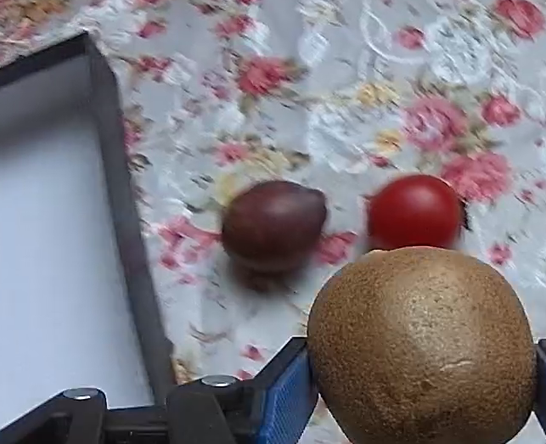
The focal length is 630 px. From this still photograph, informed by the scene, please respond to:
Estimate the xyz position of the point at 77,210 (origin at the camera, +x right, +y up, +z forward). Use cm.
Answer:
(-8.7, 0.5, 27.0)

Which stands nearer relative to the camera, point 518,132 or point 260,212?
point 260,212

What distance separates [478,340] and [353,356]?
0.03 m

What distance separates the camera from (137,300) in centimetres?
22.2

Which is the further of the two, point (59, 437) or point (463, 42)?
point (463, 42)

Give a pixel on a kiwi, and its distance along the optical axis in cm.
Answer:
(421, 352), 11.8 cm

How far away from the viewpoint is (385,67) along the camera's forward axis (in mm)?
275

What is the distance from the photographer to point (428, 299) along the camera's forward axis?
12.3cm

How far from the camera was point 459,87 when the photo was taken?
265mm

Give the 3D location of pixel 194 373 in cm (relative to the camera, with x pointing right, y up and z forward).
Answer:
(-3.2, -5.8, 24.1)

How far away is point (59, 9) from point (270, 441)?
29.6 centimetres

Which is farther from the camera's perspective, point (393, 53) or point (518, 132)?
point (393, 53)

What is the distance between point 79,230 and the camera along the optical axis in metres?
0.27

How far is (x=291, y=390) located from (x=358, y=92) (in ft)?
0.58

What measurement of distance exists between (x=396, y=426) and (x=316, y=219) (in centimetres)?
12.1

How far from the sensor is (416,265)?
0.13m

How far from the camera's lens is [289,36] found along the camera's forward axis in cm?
29.1

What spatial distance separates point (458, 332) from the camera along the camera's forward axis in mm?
119
